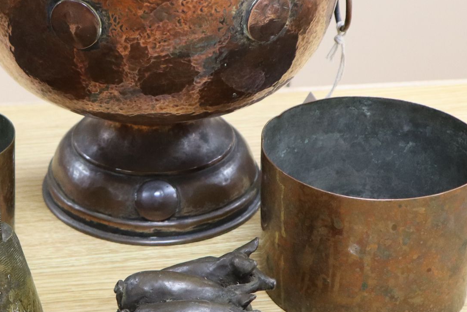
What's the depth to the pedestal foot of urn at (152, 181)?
about 55.8 inches
